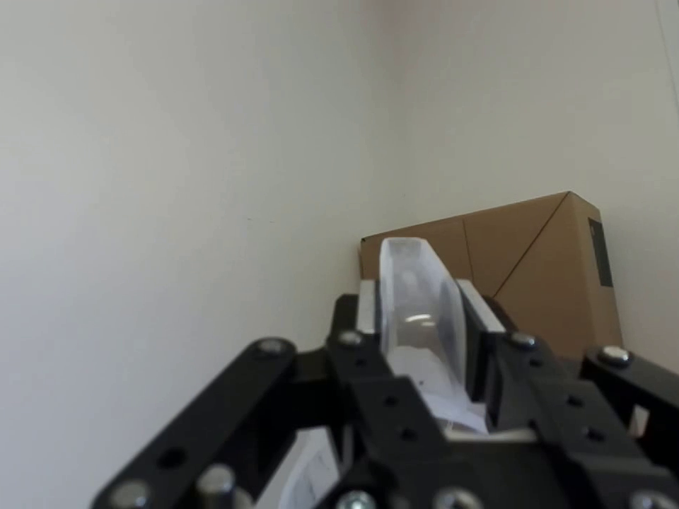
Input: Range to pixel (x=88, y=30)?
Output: 0.675 metres
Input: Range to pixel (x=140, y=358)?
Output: 0.654 metres
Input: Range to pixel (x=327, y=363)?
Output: 0.126 metres
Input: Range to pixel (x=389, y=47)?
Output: 1.501 metres
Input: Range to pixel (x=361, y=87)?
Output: 1.309 metres
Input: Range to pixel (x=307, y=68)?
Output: 1.114 metres
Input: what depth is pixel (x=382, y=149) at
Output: 1.345 metres
